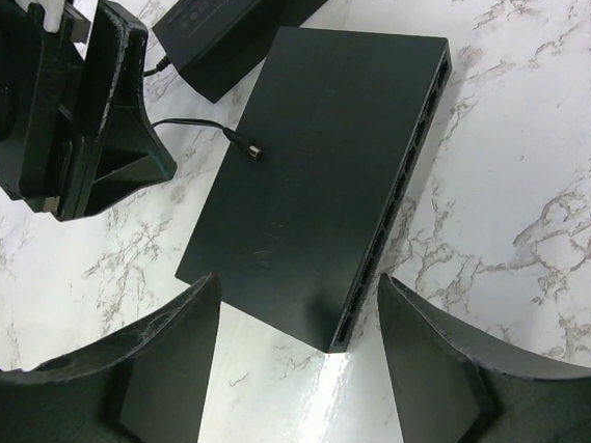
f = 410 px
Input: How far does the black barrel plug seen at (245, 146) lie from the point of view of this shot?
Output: It's 22.3 cm away.
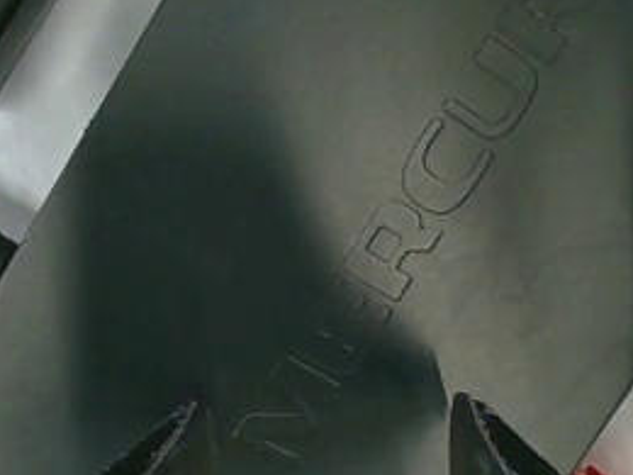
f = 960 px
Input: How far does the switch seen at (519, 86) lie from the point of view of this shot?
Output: It's 14.9 cm away.
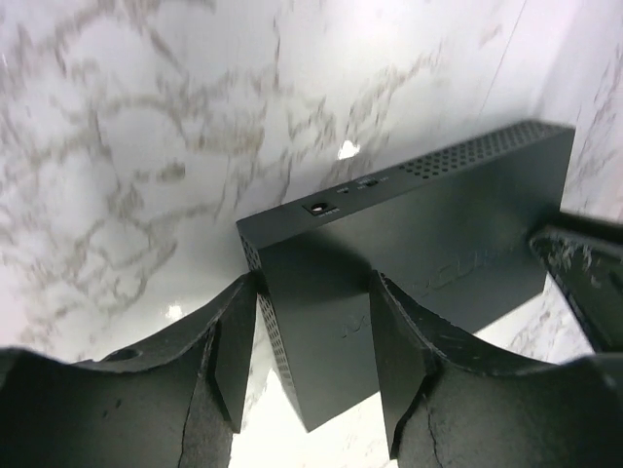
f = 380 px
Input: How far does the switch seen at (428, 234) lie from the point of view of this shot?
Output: It's 15.7 cm away.
